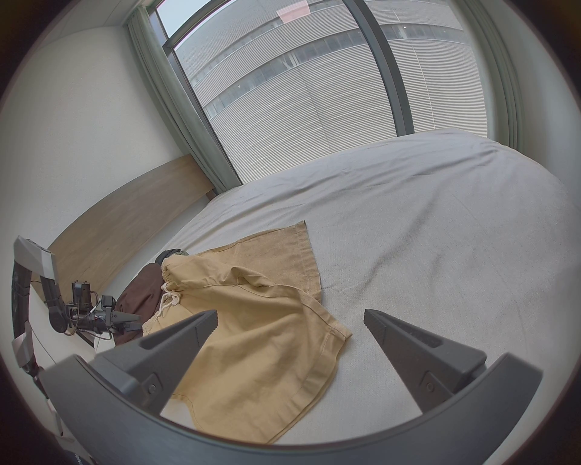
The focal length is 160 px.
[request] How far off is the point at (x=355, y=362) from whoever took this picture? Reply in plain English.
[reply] The point at (x=355, y=362) is at a depth of 12.8cm.
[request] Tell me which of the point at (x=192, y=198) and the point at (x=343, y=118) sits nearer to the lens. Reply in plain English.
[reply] From the camera's viewpoint, the closer of the point at (x=192, y=198) and the point at (x=343, y=118) is the point at (x=343, y=118).
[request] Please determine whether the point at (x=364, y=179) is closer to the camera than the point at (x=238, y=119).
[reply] Yes.
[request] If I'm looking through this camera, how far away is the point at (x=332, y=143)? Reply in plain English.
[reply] The point at (x=332, y=143) is at a depth of 104.6cm.
